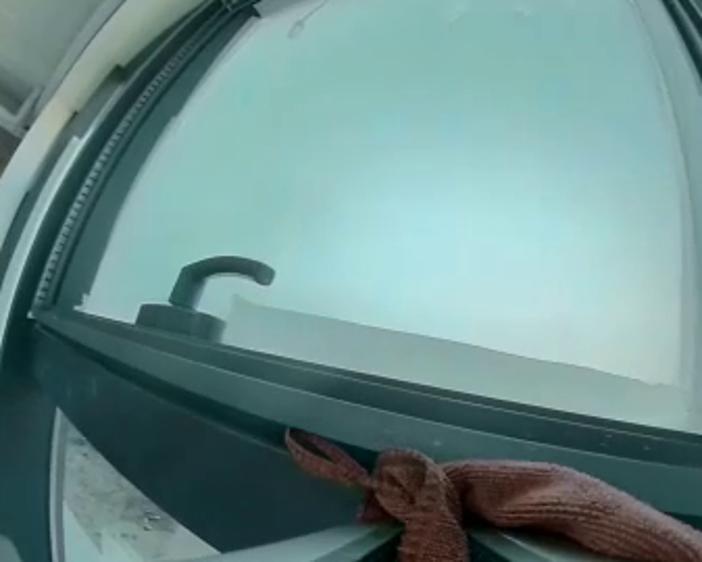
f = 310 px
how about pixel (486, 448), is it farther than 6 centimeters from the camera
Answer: yep
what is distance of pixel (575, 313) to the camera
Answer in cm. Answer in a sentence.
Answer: I'd estimate 15.4 centimeters.
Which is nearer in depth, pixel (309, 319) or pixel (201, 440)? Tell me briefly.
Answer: Pixel (201, 440), I think.
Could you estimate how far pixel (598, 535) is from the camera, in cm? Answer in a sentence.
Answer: It's roughly 4.4 centimeters from the lens.
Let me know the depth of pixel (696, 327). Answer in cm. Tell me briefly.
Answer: 10.8 centimeters, roughly.
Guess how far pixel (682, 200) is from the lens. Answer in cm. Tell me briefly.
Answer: 14.4 centimeters from the camera.
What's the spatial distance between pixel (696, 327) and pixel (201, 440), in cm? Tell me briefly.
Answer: roughly 28.4 centimeters
